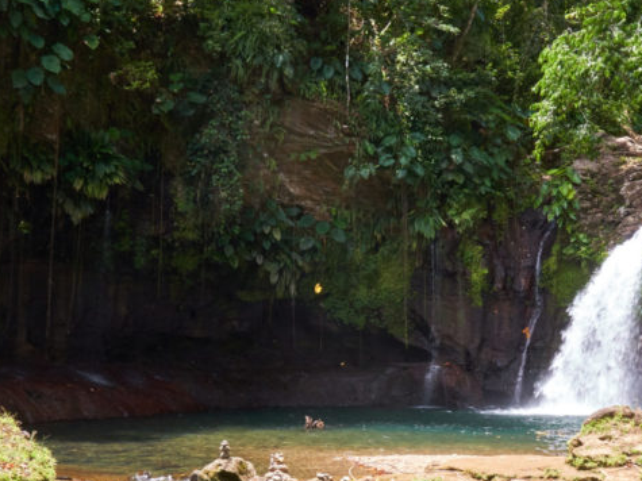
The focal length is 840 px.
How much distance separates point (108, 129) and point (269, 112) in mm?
3647

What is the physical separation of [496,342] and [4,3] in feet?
45.6

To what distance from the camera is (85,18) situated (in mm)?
17049

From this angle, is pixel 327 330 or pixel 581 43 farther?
pixel 327 330

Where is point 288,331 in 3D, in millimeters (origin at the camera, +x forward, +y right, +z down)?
(22259, -858, 2437)

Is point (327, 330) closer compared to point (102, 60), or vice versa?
point (102, 60)

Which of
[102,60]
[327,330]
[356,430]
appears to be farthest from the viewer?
[327,330]

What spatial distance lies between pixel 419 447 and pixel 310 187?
888cm

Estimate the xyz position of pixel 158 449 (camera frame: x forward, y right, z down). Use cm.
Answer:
(1326, -258, 333)

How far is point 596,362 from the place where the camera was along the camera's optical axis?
759 inches

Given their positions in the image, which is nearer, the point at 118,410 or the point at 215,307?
the point at 118,410

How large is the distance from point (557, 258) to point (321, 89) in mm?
7270

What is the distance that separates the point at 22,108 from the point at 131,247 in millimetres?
4215

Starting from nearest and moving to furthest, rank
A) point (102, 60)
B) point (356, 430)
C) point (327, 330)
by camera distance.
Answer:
point (356, 430) < point (102, 60) < point (327, 330)

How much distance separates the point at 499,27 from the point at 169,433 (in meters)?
14.9

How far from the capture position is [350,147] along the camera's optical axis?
20464mm

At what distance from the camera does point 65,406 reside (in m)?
17.3

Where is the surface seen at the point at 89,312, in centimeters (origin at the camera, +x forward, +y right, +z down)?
(2023, -555, 175)

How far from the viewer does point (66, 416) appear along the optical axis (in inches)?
671

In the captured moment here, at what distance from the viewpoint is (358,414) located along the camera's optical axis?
1931cm

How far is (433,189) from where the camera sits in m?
21.1

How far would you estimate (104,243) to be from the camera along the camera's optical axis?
65.7 feet

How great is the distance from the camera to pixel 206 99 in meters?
19.3
